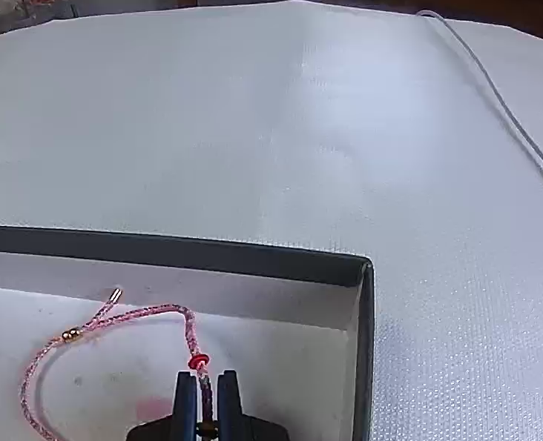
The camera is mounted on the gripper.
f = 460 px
Q1. In terms of distance to the camera, which is greater: the point at [104, 124] or the point at [159, 55]?
A1. I think the point at [159, 55].

Q2. In terms of distance to the camera, which is greater: the point at [374, 7] or the point at [535, 321]?
A2. I think the point at [374, 7].

Q3. In terms of distance to the camera, which is greater: the point at [144, 383] or the point at [378, 17]?
A3. I think the point at [378, 17].

Q4. Guess how far the point at [485, 365] is from the lens.
A4. 6.1 inches or so.

Q5. I'm wondering how far the point at [144, 383] is from the point at [374, 7].
A5. The distance is about 40.4 inches.

